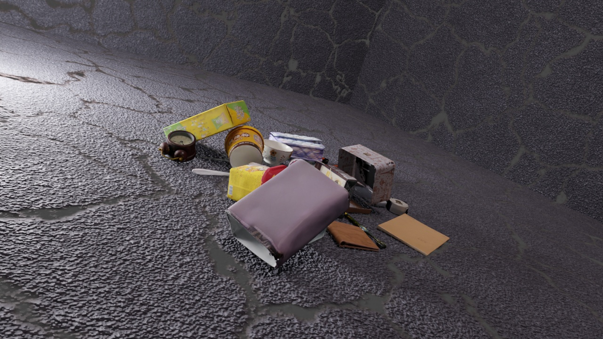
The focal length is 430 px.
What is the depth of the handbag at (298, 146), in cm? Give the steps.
Edge pixels: (268, 138), (324, 147)
Actual span parallel to the image plane ≈ 20.6 cm
Span in the image = sqrt((324 - 268)^2 + (147 - 138)^2) = 57 px
Distance from the camera = focal length * actual span / span in the image = 430 * 20.6 / 57 = 155.4 cm
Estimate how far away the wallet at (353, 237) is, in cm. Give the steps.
Edge pixels: (328, 231), (375, 243)
Actual span parallel to the image plane ≈ 11.6 cm
Span in the image = sqrt((375 - 328)^2 + (243 - 231)^2) = 49 px
Distance from the camera = focal length * actual span / span in the image = 430 * 11.6 / 49 = 101.8 cm
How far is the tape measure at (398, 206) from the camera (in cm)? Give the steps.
Edge pixels: (386, 203), (407, 211)
Actual span parallel to the image plane ≈ 7.2 cm
Span in the image = sqrt((407 - 386)^2 + (211 - 203)^2) = 22 px
Distance from the camera = focal length * actual span / span in the image = 430 * 7.2 / 22 = 140.7 cm
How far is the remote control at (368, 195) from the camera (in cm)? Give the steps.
Edge pixels: (354, 187), (385, 206)
Actual span parallel to the image plane ≈ 11.8 cm
Span in the image = sqrt((385 - 354)^2 + (206 - 187)^2) = 36 px
Distance from the camera = focal length * actual span / span in the image = 430 * 11.8 / 36 = 140.9 cm
